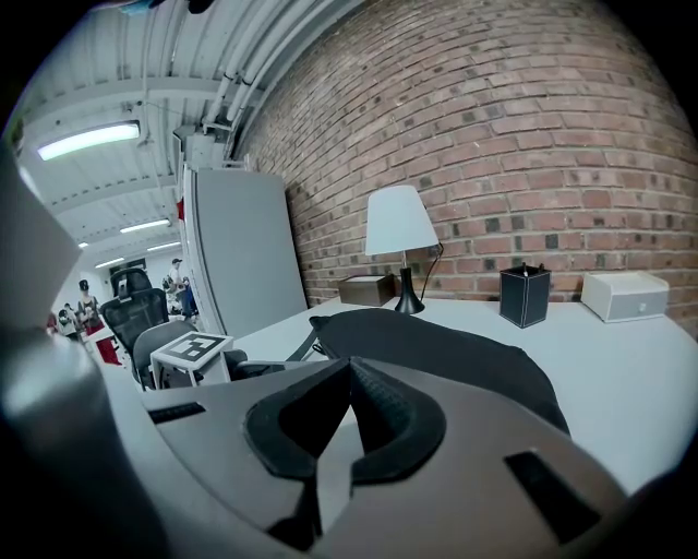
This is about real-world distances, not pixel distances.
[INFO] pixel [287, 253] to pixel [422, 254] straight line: 29.3 in
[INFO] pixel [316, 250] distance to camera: 37.5 in
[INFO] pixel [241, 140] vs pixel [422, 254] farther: pixel [241, 140]
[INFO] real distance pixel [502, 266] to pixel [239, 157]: 105.2 in
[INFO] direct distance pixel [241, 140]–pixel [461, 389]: 105.6 in
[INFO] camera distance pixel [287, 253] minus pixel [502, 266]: 21.5 in
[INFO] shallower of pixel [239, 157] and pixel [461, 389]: pixel [461, 389]
